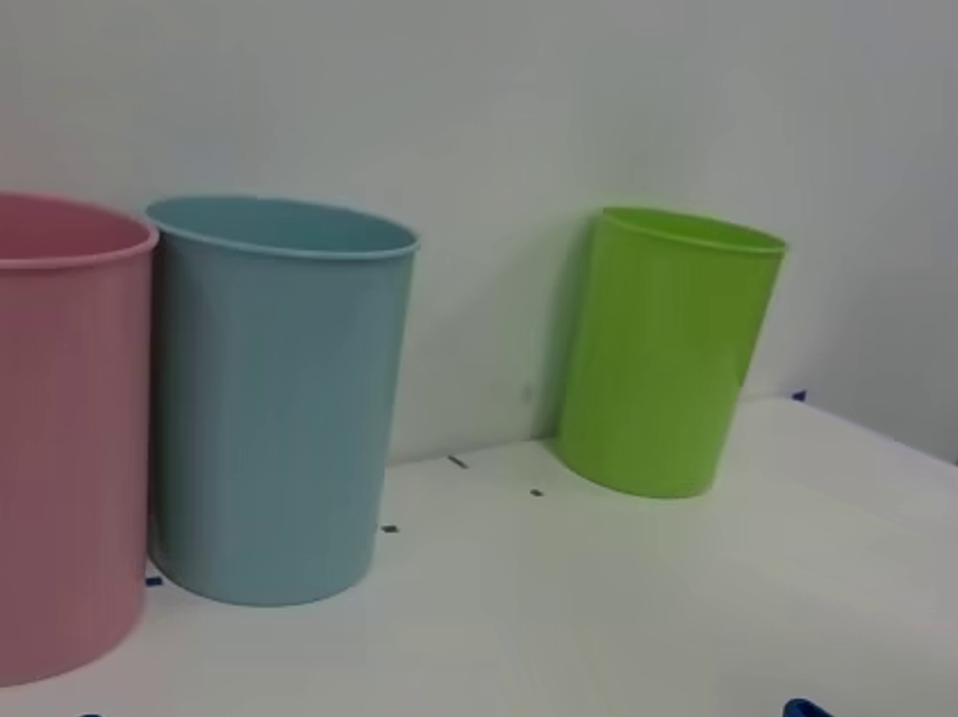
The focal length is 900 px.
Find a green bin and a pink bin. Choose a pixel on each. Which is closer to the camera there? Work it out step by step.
Green bin: at (661, 353), depth ≈ 73.6 cm
Pink bin: at (17, 433), depth ≈ 40.7 cm
Comparison: 40.7 < 73.6
Answer: pink bin
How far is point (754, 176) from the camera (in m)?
0.882
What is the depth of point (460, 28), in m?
0.630
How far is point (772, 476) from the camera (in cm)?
87.6
